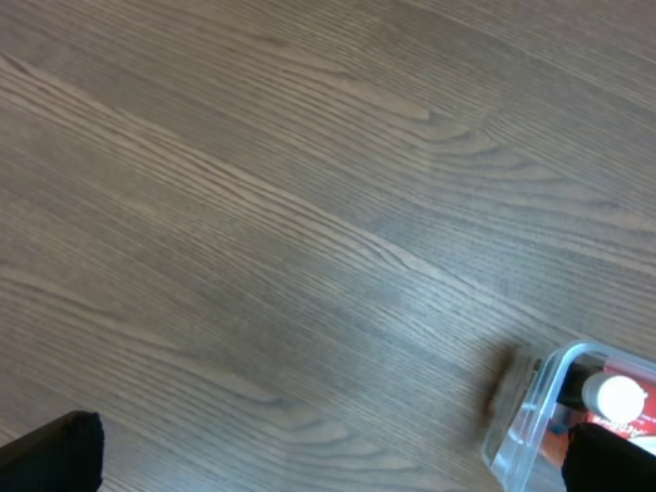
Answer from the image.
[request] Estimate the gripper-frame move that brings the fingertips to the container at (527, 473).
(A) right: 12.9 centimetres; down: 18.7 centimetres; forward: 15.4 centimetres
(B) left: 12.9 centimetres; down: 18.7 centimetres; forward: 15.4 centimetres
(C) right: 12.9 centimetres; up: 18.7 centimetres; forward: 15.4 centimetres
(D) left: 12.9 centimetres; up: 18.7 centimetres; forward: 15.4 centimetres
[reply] A
